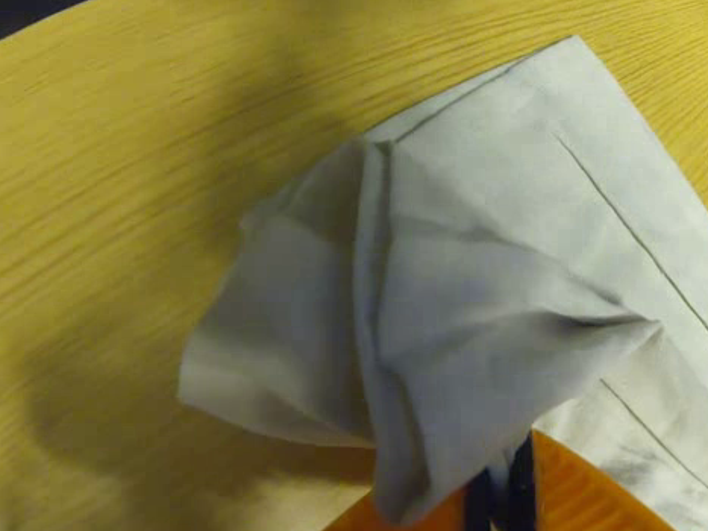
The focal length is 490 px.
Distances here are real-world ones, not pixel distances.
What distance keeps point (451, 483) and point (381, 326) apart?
4.8 cm

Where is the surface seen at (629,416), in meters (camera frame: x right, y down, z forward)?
(0.089, 0.062, 0.139)

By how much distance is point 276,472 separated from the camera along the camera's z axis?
0.403 feet

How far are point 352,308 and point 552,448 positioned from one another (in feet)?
0.23

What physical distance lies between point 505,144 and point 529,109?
0.02 metres

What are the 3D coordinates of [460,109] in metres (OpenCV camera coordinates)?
(0.032, -0.057, 0.145)

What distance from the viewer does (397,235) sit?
130mm

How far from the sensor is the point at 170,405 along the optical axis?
0.391ft

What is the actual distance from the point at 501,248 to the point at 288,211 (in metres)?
0.06

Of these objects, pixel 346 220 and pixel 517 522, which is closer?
pixel 517 522

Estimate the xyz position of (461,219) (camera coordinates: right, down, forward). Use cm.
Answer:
(3.1, -1.5, 13.8)

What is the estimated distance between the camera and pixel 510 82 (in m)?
0.15

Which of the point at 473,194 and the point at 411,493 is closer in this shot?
the point at 411,493

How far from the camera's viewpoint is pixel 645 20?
7.23 inches

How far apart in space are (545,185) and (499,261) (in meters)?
0.04

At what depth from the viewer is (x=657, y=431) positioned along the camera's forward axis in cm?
13.9

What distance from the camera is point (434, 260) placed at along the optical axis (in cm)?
13.0

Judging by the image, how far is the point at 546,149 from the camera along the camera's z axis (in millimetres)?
154

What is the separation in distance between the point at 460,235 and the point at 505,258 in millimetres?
15

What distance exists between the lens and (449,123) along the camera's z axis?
5.66 inches
